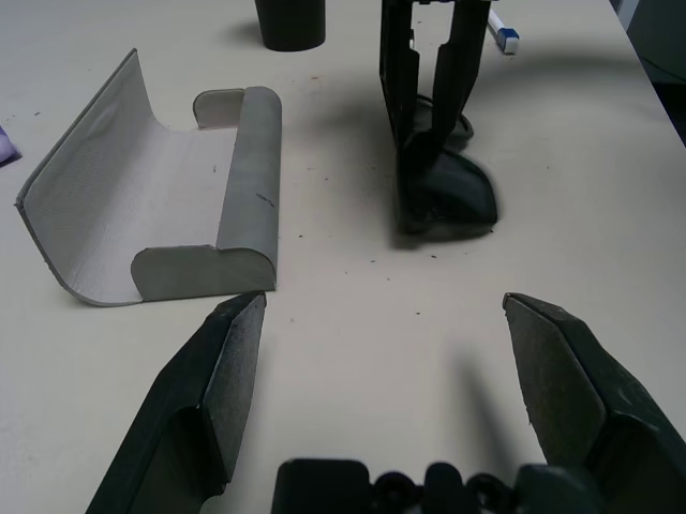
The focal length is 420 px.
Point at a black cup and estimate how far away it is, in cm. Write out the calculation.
Pixel: (292, 24)
Endpoints: (261, 25), (325, 25)
Apparent span = 325 - 261 = 64 px
True span ≈ 5.8 cm
Distance = focal length × true span / apparent span = 420 × 5.8 / 64 = 38.1 cm
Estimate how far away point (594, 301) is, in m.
0.163
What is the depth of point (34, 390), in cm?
14.7
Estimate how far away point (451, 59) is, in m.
0.189
